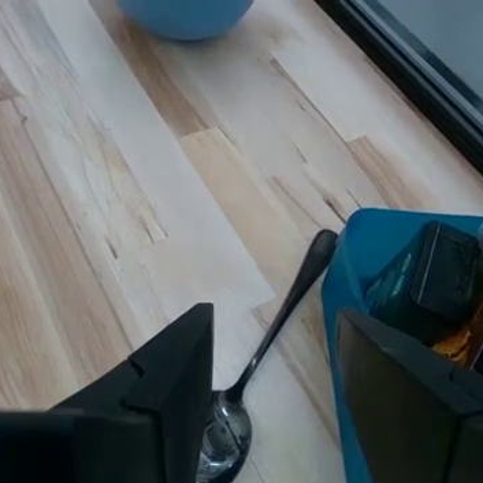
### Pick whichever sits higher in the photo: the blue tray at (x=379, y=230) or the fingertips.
The blue tray at (x=379, y=230).

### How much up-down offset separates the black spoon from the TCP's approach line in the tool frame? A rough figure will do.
12 cm down.

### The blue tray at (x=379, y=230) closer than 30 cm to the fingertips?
Yes.

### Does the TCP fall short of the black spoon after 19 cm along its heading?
No.

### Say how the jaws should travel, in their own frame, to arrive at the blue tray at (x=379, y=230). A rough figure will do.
8 cm right; 3 cm down; 16 cm forward.

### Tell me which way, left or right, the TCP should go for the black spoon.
Left.

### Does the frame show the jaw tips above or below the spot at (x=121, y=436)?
Above.

